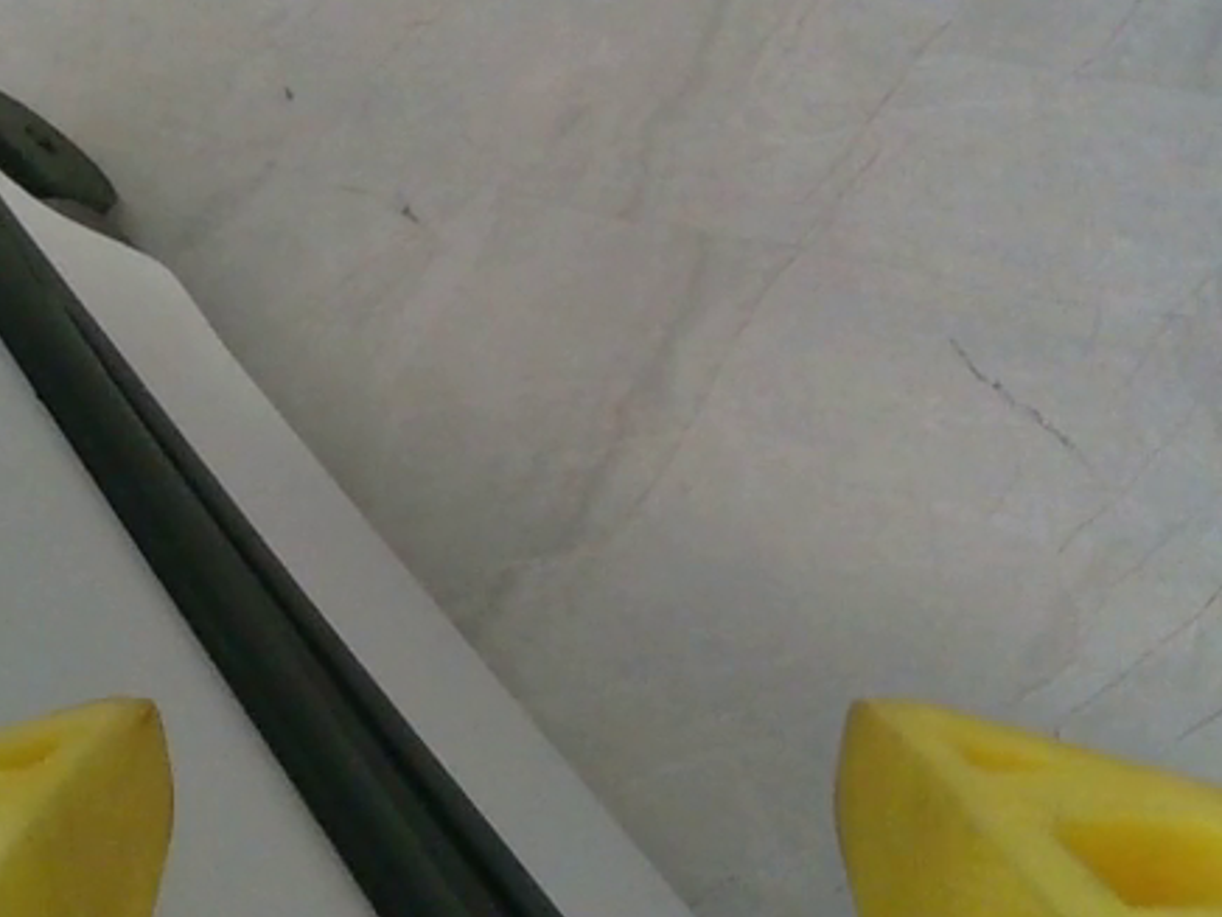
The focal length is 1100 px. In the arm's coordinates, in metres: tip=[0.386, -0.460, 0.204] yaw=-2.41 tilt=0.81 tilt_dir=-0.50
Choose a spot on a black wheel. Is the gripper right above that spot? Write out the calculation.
Black wheel: at (29, 144)
Spot straight below the gripper: (758, 710)
Gap right in the picture ≈ -0.207 m
Gap up in the picture ≈ 0.169 m
Picture right, in the arm's axes = (cos(yaw), sin(yaw)) = (cos(-2.41), sin(-2.41)) = (-0.744, -0.668)
Picture up, in the arm's axes = (-sin(yaw), cos(yaw)) = (0.668, -0.744)
Move = gap right × picture right + gap up × picture up = -0.207 × (-0.744, -0.668) + 0.169 × (0.668, -0.744) = (0.267, 0.013) m
Goal = tip + move = (0.386, -0.460) + (0.267, 0.013) = (0.653, -0.447) m
Distance to move = √(0.267² + 0.013²) = 0.267 m
Lined up (within 0.02 m)? 0.267 ≥ 0.02, so no
